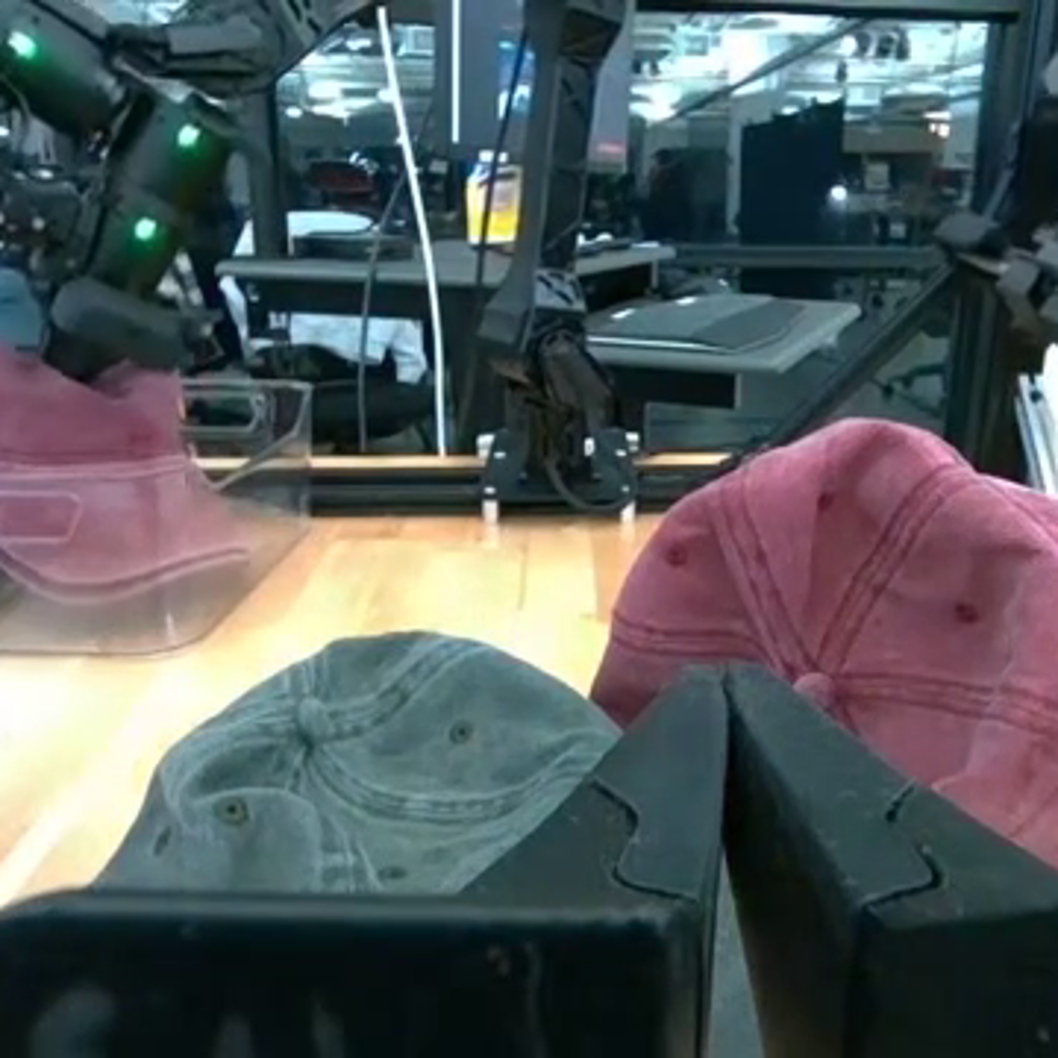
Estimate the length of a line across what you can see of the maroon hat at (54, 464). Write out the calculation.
True size ≈ 11.8 cm
Edge pixels: (23, 580), (77, 382)
Apparent size = √((77 - 23)² + (580 - 382)²) = 205 px
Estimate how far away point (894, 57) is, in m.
3.45
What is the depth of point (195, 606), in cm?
54.8
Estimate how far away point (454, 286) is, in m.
1.16
